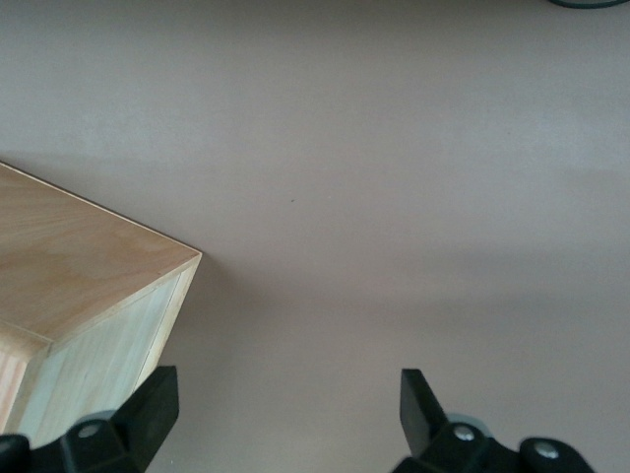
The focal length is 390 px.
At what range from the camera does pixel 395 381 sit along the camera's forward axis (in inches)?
26.46

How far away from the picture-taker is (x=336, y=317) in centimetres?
59.6

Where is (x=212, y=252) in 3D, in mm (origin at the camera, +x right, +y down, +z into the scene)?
(-162, 28, 581)

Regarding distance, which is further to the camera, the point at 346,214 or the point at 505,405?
the point at 505,405

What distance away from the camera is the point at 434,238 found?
57.0 centimetres

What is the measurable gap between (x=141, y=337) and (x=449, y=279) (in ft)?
1.463

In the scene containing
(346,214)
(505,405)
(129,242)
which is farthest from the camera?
(505,405)

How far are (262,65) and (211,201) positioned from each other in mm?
200

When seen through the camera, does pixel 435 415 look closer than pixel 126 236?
Yes

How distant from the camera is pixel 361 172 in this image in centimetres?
55.3

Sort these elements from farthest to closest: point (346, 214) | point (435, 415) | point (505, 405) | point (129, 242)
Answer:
point (505, 405) > point (346, 214) > point (129, 242) > point (435, 415)

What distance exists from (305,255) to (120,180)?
0.936 feet

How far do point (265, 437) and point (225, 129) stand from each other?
48.9 centimetres

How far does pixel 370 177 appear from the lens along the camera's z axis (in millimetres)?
555

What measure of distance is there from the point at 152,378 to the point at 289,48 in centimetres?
49.4

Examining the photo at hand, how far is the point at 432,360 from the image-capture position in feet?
2.026

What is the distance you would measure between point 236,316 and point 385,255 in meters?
0.245

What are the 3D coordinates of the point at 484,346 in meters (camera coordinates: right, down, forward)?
(0.251, 0.173, 0.601)

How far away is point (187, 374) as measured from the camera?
2.147ft

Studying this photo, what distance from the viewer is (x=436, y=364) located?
619mm

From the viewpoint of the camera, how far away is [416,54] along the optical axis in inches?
20.52

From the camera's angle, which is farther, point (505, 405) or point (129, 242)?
point (505, 405)

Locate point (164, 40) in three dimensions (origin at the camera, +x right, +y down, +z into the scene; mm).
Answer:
(-209, -258, 525)
